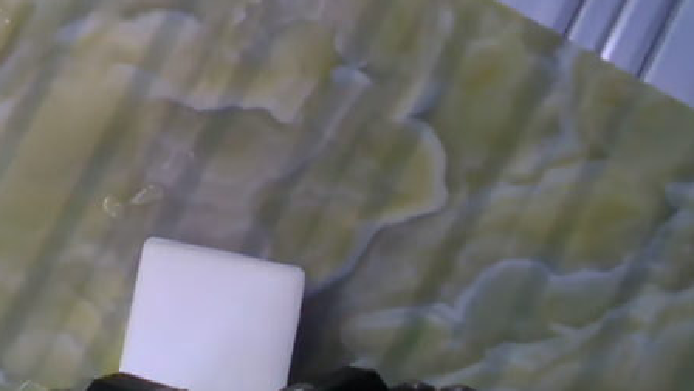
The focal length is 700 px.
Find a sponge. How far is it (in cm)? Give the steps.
Position in the image: (216, 315)
Edge pixels: (131, 310), (293, 342)
Size in pixels = √((293 - 131)² + (342 - 310)²) = 165 px
Real size ≈ 6.8 cm
Distance = focal length × real size / size in pixels = 700 × 6.8 / 165 = 28.8 cm
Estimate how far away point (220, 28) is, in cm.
32.0
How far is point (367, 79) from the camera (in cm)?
32.0
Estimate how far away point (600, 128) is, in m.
0.321
